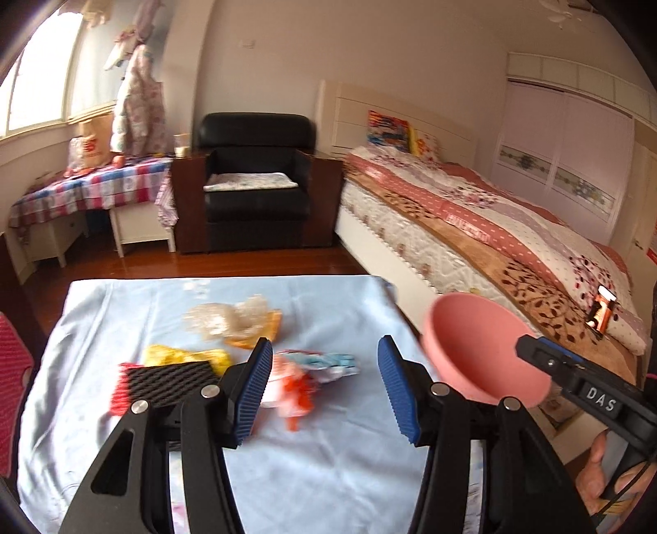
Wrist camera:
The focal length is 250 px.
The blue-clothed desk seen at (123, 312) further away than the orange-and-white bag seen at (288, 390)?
yes
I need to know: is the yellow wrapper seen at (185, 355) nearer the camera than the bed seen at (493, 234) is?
yes
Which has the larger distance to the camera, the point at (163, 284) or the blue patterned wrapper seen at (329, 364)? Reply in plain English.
The point at (163, 284), by depth.
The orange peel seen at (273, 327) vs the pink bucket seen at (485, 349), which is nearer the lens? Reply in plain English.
I'd say the orange peel.
